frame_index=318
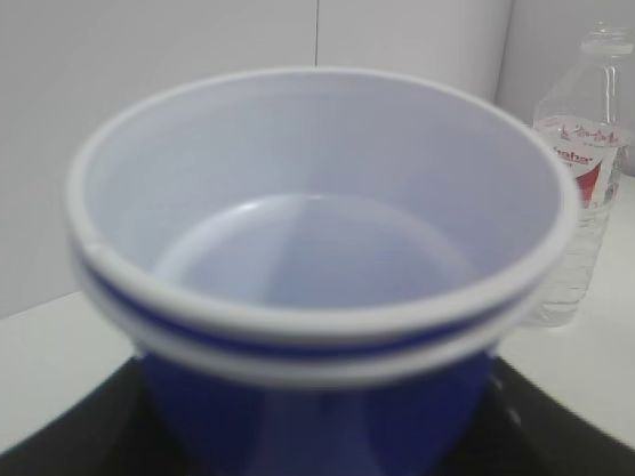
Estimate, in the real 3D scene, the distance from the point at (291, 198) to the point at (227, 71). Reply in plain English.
Straight-line distance, the point at (291, 198) to the point at (227, 71): 0.376 metres.
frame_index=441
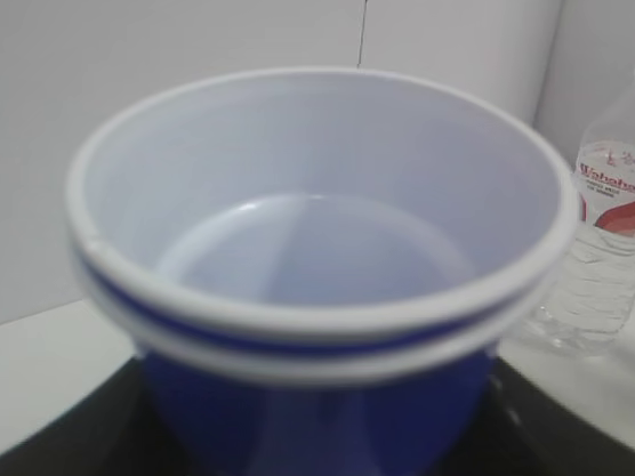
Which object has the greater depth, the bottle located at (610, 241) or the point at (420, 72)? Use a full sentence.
Comparing how far the bottle located at (610, 241) and the point at (420, 72) are from the camera, the farther is the point at (420, 72).
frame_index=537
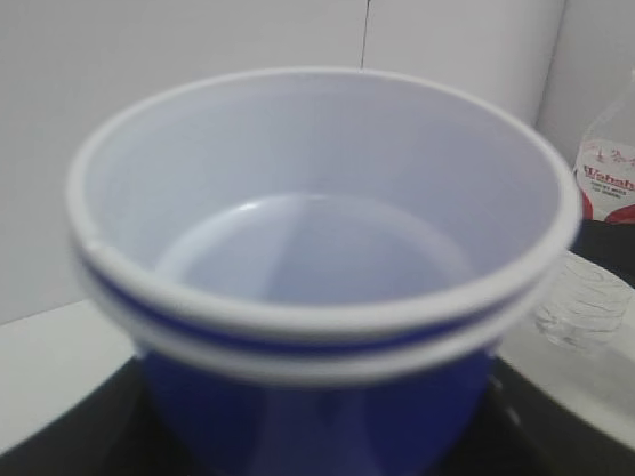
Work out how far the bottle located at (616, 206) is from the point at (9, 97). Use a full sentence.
The actual distance between the bottle located at (616, 206) and the point at (9, 97) is close to 0.397 metres.
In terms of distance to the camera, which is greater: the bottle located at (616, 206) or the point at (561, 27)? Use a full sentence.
Ranking the bottle located at (616, 206) and the point at (561, 27) by depth, the farther comes out as the point at (561, 27).
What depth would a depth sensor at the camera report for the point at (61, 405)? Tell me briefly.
The scene depth at the point at (61, 405) is 0.361 metres.
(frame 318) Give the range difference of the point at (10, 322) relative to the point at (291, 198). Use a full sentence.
The additional distance from the camera to the point at (10, 322), beyond the point at (291, 198), is 0.293 metres.
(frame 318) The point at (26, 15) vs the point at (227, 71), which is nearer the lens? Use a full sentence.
The point at (26, 15) and the point at (227, 71) differ in depth, and the closer of them is the point at (26, 15).
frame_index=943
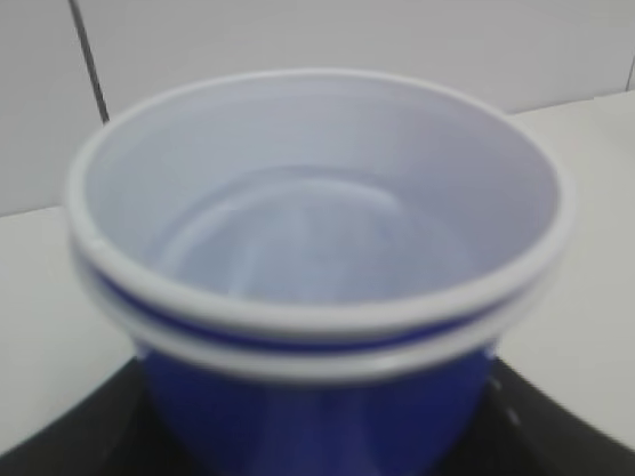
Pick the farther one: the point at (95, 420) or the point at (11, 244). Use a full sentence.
Of the point at (95, 420) and the point at (11, 244), the more remote from the camera is the point at (11, 244).
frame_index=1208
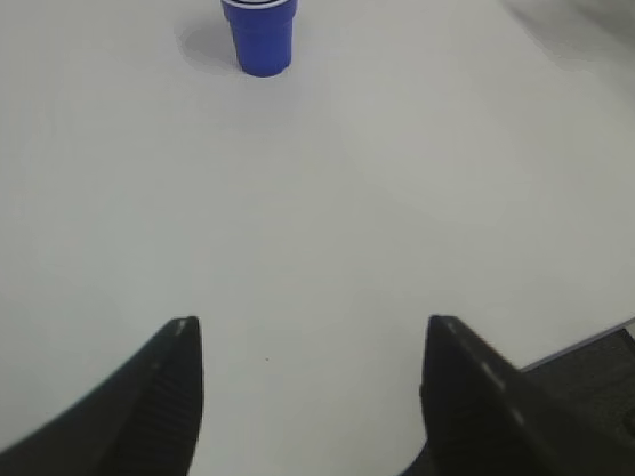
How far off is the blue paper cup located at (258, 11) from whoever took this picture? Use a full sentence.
The distance between the lens and the blue paper cup located at (258, 11) is 0.438 metres.
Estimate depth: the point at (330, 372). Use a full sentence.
Relative to the camera, the point at (330, 372) sits at a depth of 0.360 metres.
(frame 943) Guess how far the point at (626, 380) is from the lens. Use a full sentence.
The photo places the point at (626, 380) at a depth of 0.229 metres.
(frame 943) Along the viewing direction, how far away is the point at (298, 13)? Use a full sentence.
By my estimate, the point at (298, 13) is 0.342 metres from the camera.
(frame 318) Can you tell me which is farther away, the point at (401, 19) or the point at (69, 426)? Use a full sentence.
Between the point at (69, 426) and the point at (401, 19), the one that lies farther from the camera is the point at (401, 19).
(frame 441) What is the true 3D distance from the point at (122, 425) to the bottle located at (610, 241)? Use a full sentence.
A string stretched from the point at (122, 425) to the bottle located at (610, 241) would measure 0.377 metres.
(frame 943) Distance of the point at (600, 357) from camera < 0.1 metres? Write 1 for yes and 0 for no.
0
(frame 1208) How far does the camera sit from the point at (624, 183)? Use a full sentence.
Along the camera's viewing axis, the point at (624, 183) is 0.439 metres out.
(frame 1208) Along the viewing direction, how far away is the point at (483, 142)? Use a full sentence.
In camera coordinates, the point at (483, 142) has a depth of 0.462 metres.
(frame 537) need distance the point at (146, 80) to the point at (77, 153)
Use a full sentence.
Between the point at (146, 80) and the point at (77, 153), the distance is 0.074 metres.
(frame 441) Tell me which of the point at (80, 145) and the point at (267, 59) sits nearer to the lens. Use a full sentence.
Looking at the point at (80, 145) and the point at (267, 59), the camera sits closer to the point at (80, 145).
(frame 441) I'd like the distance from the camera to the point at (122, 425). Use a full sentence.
Relative to the camera, the point at (122, 425) sits at a depth of 0.075 metres.
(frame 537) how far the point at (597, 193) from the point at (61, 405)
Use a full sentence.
The actual distance between the point at (597, 193) and the point at (61, 405) is close to 0.372 metres.
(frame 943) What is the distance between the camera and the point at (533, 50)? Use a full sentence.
The distance between the lens and the point at (533, 50) is 0.412 metres.
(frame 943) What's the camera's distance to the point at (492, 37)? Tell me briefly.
The point at (492, 37) is at a depth of 0.395 metres.
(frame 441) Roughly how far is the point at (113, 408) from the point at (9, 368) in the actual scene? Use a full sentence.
The segment joining the point at (113, 408) and the point at (9, 368) has a length of 0.363 metres.
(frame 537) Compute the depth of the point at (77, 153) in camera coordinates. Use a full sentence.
The photo places the point at (77, 153) at a depth of 0.392 metres.
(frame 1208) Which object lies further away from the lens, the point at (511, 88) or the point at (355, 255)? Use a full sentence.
Looking at the point at (511, 88) and the point at (355, 255), the one further back is the point at (511, 88).
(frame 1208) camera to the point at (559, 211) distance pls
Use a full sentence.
From where the picture was taken, the point at (559, 211) is about 0.425 metres away.
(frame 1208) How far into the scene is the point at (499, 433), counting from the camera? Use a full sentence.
The z-distance from the camera to the point at (499, 433) is 0.089 metres.
